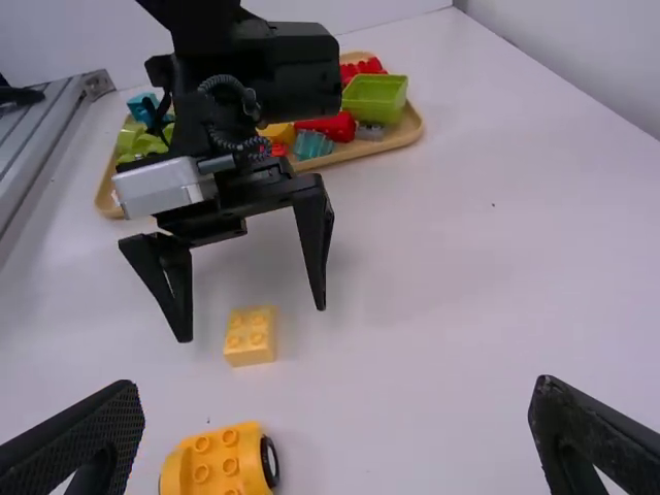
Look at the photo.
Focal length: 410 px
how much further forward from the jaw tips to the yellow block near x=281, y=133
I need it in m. Approx. 0.393 meters.
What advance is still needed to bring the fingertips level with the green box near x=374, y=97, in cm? About 43.0 centimeters.
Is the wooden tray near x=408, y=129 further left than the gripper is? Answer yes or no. no
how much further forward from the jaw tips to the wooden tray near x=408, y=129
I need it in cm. 40.3 centimeters forward.
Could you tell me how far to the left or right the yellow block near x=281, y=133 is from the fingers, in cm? It comes to 5.9 centimeters left.
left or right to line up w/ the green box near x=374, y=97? The green box near x=374, y=97? right.
